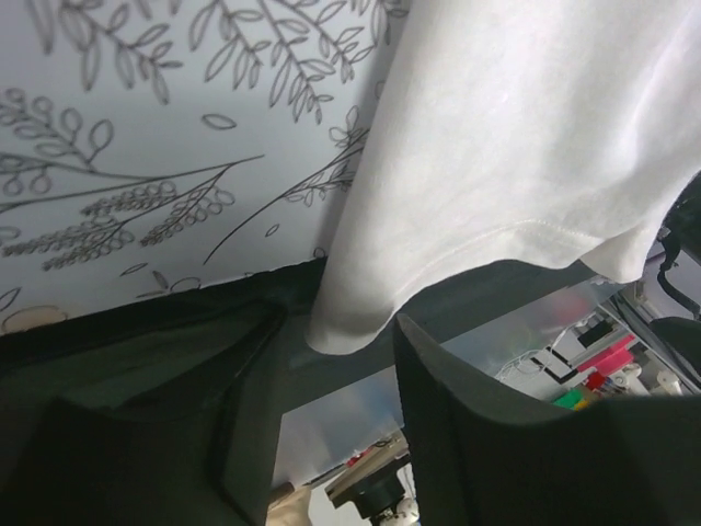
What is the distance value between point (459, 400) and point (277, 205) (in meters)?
0.05

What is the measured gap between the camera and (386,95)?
81 millimetres

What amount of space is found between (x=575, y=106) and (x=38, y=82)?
0.12 m

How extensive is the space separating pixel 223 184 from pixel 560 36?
0.247 feet

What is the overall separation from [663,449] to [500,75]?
7.7 centimetres

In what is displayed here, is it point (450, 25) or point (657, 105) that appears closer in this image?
point (450, 25)

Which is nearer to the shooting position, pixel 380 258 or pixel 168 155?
pixel 168 155

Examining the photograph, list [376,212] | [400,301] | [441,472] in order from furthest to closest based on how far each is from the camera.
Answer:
[400,301] > [376,212] > [441,472]

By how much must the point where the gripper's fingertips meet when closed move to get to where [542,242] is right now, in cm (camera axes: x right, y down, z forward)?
(8.4, -2.8, 2.6)

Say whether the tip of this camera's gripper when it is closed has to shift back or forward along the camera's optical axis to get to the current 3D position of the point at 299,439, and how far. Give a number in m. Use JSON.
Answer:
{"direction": "forward", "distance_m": 0.174}

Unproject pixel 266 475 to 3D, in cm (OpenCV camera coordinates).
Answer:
(-1.8, 5.0, 10.2)

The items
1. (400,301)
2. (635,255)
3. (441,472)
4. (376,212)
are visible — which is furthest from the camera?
(635,255)

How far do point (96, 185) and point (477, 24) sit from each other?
6.9cm

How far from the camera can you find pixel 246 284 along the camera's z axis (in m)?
0.12

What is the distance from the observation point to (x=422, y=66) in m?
0.08

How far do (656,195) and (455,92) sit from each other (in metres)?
0.10

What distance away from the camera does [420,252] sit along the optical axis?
131 mm

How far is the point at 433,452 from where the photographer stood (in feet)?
0.24

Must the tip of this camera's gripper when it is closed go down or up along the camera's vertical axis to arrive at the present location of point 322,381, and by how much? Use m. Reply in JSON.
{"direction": "down", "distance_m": 0.043}

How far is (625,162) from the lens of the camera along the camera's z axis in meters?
0.14

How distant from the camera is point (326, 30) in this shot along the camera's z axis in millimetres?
66

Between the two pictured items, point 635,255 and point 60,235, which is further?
point 635,255

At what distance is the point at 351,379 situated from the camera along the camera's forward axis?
0.831 feet

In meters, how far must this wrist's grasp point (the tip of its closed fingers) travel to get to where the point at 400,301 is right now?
0.02

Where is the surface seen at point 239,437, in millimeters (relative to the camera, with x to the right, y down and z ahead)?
(-18, 30, 76)

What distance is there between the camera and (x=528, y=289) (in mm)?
305

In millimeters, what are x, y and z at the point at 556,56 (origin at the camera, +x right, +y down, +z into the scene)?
(47, -46, 93)
